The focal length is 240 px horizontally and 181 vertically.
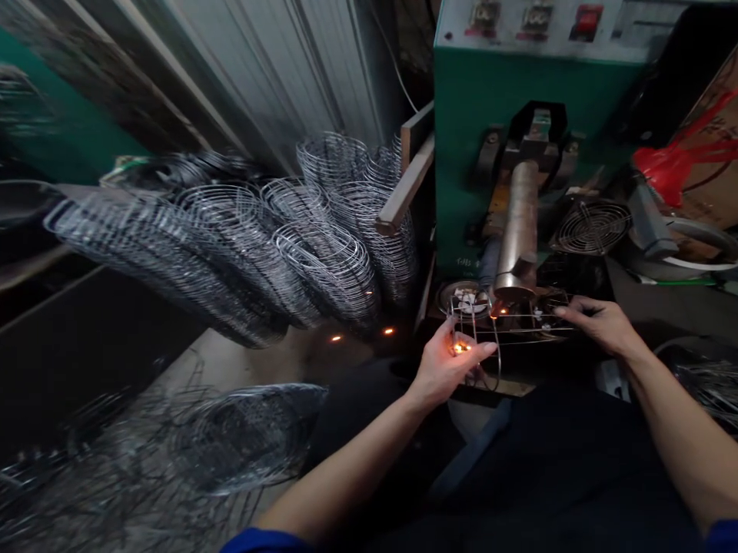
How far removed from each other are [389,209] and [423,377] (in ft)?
1.008

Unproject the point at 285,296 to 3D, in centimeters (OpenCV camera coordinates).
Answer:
(-24.9, 8.8, 92.4)

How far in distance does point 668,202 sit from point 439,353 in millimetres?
579

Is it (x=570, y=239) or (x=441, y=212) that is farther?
(x=441, y=212)

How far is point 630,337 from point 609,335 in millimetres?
28

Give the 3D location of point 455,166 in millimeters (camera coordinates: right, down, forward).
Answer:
(172, -297, 459)

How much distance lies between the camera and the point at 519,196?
10.59 inches

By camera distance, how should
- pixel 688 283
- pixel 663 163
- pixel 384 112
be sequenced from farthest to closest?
1. pixel 384 112
2. pixel 688 283
3. pixel 663 163

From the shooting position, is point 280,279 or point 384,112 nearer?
point 280,279

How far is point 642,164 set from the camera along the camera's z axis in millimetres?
309

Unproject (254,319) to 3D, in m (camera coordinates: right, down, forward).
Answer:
(-0.387, 0.209, 1.078)

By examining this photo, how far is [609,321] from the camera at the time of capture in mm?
235

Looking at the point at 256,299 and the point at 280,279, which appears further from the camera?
the point at 256,299

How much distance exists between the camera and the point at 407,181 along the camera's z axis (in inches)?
15.84

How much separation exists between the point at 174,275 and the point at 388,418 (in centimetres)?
70.9

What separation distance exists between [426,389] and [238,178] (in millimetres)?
1484

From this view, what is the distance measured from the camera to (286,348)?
114.4cm

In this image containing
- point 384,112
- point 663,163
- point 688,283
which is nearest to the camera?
point 663,163

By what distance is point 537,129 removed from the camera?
27.5cm

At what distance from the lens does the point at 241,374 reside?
114.0 centimetres

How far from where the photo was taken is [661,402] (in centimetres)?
18.7

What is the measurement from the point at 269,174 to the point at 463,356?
158.4cm

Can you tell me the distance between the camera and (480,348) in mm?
278
